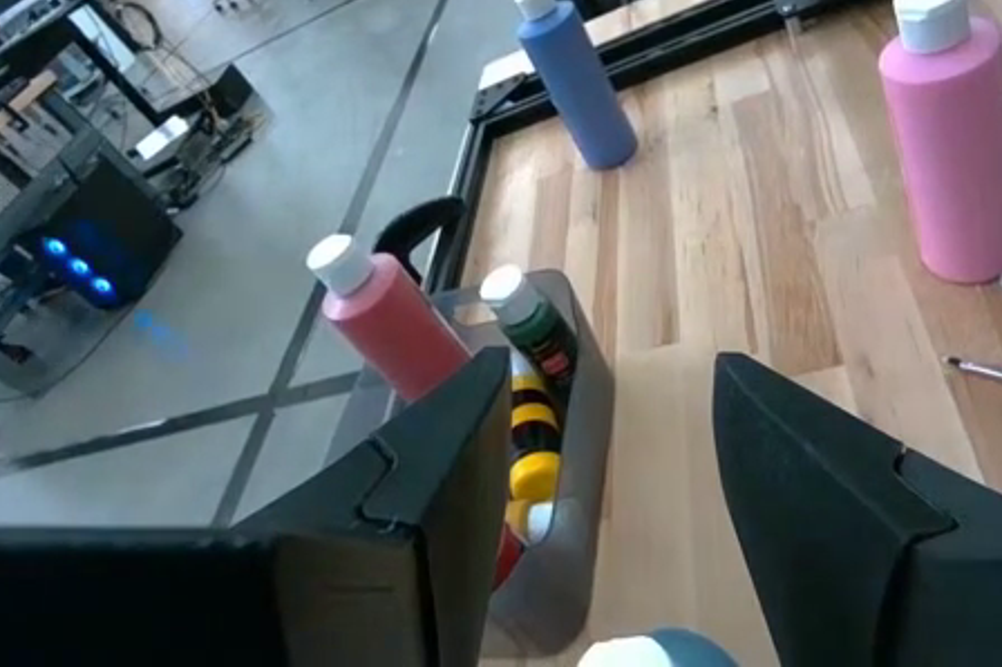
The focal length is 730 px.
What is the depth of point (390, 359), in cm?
41.1
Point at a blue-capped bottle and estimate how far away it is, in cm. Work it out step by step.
Position in the image: (553, 36)
Edges: (546, 84), (598, 58)
Size in pixels = sqrt((598 - 546)^2 + (84 - 58)^2) = 58 px
Actual size: about 4.6 cm
Distance = focal length * actual size / size in pixels = 730 * 4.6 / 58 = 57.9 cm
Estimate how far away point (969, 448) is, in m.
0.330
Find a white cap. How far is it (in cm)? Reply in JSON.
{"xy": [931, 3], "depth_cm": 30.0}
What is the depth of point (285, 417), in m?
2.078
